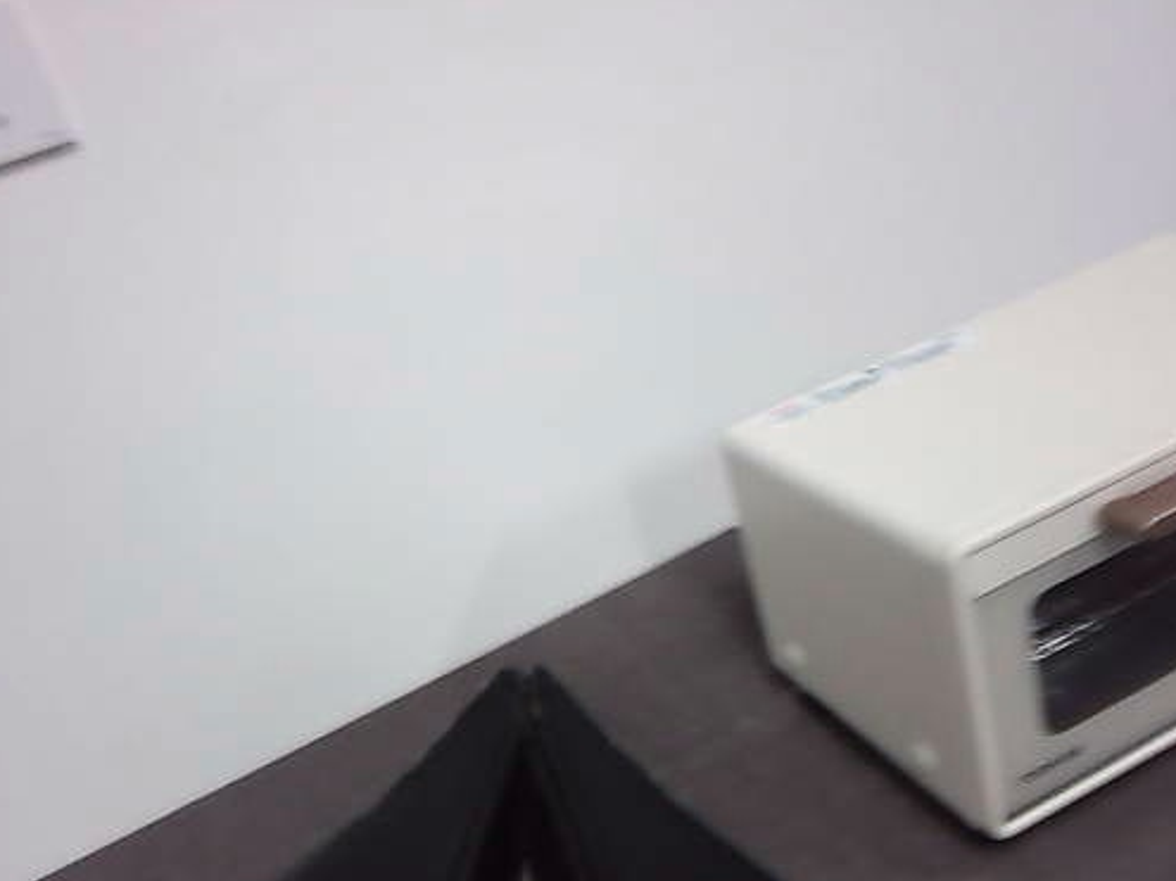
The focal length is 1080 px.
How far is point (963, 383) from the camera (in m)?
0.606
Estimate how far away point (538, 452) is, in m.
0.843
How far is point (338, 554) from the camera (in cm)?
80.0
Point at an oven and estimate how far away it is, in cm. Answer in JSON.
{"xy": [980, 487], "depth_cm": 50.7}
